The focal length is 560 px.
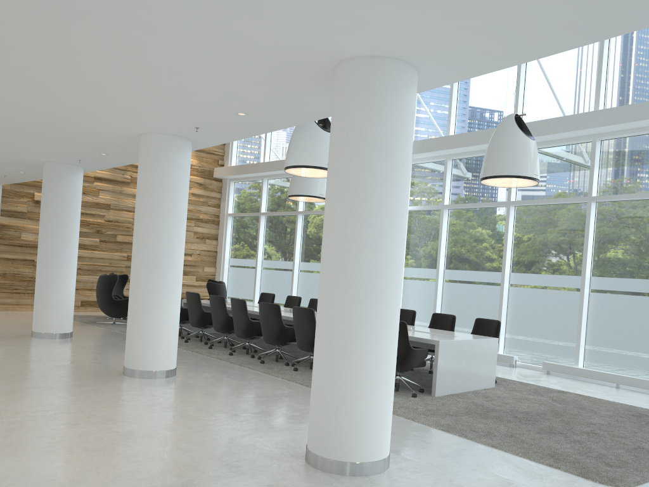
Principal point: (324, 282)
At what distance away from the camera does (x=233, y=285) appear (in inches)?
695

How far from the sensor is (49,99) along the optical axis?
5.92m

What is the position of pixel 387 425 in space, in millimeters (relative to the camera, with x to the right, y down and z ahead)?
(484, 1094, 4310)

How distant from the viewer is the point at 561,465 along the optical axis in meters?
4.75

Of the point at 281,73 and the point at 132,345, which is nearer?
the point at 281,73

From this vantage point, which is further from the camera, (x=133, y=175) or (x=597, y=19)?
(x=133, y=175)

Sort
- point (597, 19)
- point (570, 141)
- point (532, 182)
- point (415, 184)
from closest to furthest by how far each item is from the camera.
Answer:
point (597, 19) < point (532, 182) < point (570, 141) < point (415, 184)

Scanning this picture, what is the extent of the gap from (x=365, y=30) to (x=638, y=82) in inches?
309

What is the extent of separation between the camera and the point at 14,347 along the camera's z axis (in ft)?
28.7

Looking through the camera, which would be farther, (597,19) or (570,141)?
(570,141)

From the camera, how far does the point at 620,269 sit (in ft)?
31.4

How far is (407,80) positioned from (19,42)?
3.02 m

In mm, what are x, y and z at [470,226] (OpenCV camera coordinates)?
(3093, -1193, 11899)

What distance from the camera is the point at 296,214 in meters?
15.8

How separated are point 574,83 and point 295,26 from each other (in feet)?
27.6

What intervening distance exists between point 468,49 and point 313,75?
131 cm

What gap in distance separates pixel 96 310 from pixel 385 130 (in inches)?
524

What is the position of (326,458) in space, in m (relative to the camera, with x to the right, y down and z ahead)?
(0.02, 1.31, 4.21)

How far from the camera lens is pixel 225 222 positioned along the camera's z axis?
17754mm

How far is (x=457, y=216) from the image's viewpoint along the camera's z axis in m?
12.2

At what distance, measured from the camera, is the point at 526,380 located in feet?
30.3

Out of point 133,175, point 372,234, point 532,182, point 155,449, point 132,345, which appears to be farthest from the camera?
point 133,175

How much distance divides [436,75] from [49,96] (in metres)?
4.00
